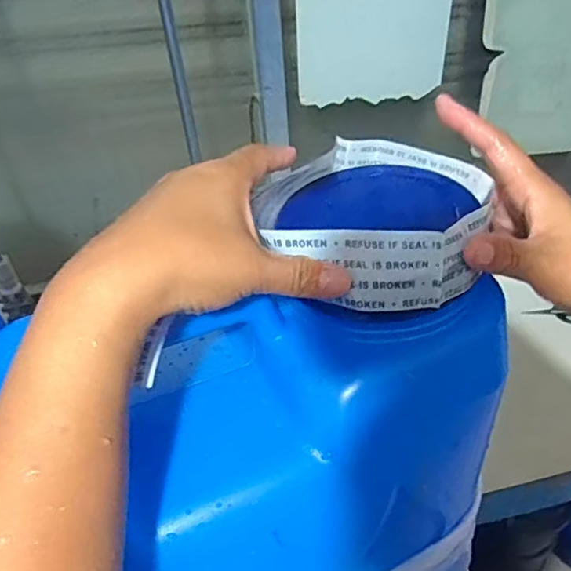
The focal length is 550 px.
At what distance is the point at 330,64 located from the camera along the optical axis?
29.30 inches

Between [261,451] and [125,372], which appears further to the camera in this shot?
[261,451]

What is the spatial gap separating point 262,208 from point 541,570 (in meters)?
1.350

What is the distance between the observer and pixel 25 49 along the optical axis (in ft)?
3.010

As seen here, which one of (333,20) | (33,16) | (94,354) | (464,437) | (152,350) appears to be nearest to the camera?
(94,354)

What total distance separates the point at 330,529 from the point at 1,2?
89.8cm

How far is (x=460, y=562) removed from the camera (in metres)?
0.456

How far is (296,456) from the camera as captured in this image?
28.8 centimetres

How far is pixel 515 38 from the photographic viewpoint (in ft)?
2.469

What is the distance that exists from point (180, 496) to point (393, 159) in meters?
0.234

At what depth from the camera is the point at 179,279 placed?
0.223m

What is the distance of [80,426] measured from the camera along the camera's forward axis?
0.199 metres

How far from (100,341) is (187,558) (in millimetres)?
132

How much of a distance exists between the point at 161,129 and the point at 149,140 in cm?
3.3

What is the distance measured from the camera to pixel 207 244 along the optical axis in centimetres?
23.0

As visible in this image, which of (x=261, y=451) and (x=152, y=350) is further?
(x=261, y=451)

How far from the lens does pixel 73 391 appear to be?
0.199 m

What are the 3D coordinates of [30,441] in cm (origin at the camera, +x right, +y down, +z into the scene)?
(-8.8, 5.4, 19.5)

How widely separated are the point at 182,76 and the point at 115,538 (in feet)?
1.617

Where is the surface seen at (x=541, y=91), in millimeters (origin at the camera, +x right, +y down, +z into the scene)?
(368, -277, 793)

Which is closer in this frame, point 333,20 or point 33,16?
point 333,20

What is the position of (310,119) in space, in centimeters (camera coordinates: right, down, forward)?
(3.7, -22.0, 76.9)

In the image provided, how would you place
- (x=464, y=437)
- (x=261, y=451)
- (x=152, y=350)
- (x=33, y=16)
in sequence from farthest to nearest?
(x=33, y=16) → (x=464, y=437) → (x=261, y=451) → (x=152, y=350)
